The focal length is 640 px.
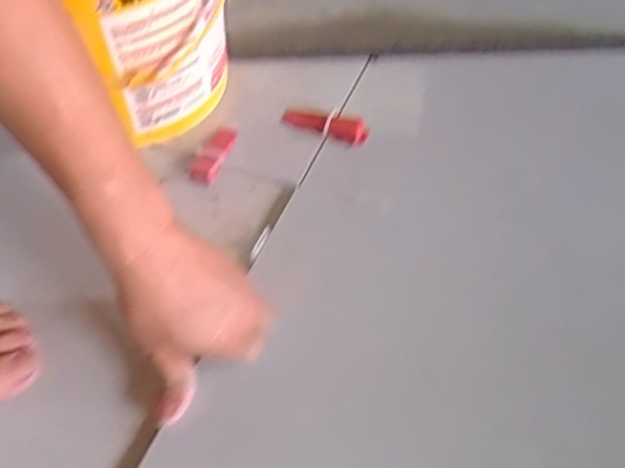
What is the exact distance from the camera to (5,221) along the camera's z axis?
54.2cm

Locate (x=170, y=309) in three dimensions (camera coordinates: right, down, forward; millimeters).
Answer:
(-91, 48, 411)

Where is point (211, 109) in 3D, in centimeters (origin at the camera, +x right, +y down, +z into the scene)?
(-10.2, -12.6, 65.2)

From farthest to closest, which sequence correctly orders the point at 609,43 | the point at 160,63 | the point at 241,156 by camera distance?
1. the point at 609,43
2. the point at 241,156
3. the point at 160,63

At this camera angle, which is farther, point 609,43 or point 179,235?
point 609,43

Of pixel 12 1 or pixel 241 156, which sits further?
pixel 241 156

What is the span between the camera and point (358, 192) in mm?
639

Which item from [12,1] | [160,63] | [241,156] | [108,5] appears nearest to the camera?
[12,1]

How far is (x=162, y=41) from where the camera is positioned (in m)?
0.544

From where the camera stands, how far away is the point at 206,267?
16.65 inches

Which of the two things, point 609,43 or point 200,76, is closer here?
point 200,76

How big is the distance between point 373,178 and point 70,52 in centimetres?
33.2

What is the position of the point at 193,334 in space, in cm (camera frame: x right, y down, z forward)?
(-7.7, 6.5, 41.9)

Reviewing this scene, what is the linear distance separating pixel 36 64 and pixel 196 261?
0.491ft

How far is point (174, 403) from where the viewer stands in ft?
1.454

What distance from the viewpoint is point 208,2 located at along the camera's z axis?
554 millimetres

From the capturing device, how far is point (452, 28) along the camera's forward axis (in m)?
0.711

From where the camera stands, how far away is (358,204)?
64.0 centimetres

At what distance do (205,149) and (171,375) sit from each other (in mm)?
234

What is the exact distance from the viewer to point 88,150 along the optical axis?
1.241 ft

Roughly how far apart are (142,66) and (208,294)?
0.771 ft

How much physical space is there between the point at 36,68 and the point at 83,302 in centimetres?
21.6

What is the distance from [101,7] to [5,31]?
0.152 m
